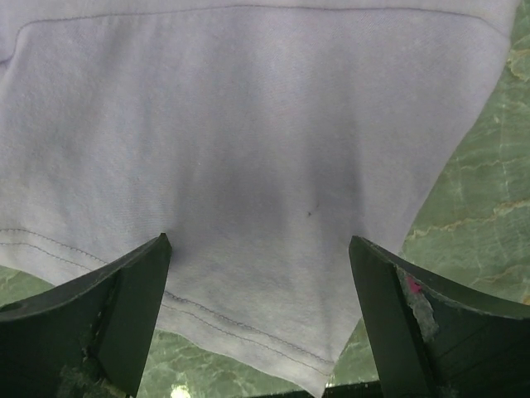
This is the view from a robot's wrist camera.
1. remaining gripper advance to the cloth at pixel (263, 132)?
0.038 m
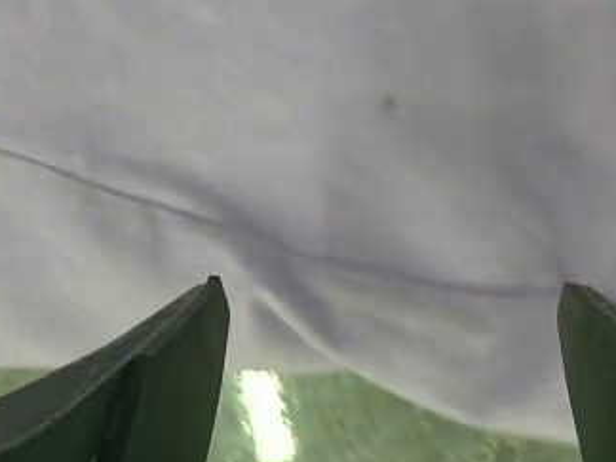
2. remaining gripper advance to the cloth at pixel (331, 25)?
0.079 m
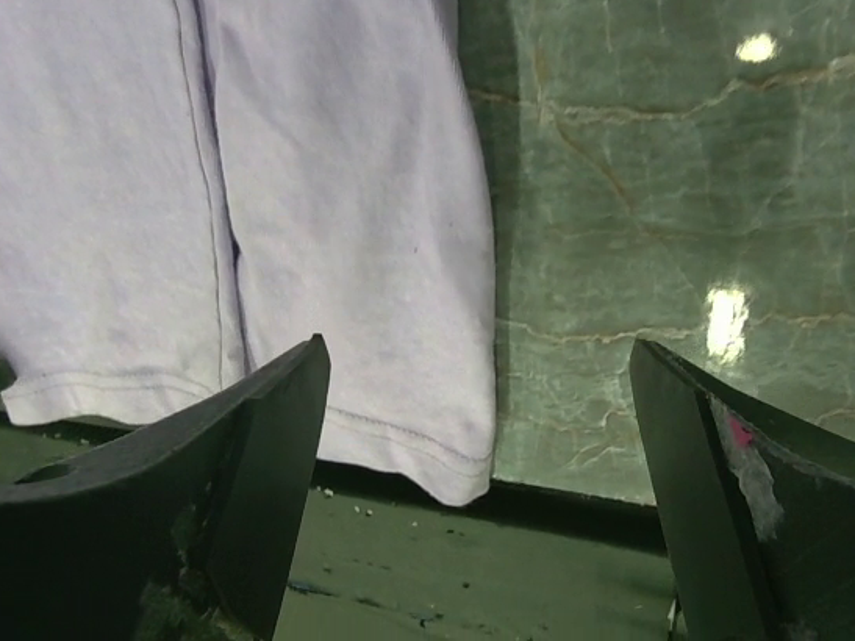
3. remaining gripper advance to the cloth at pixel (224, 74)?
0.089 m
